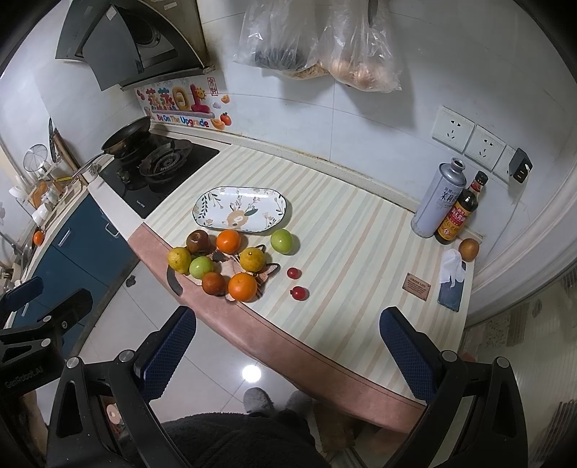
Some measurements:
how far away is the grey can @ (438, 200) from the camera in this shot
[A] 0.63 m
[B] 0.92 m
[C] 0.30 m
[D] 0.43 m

D

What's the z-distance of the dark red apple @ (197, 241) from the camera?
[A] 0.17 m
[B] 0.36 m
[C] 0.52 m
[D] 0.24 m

C

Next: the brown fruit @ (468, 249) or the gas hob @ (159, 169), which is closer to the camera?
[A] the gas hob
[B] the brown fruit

B

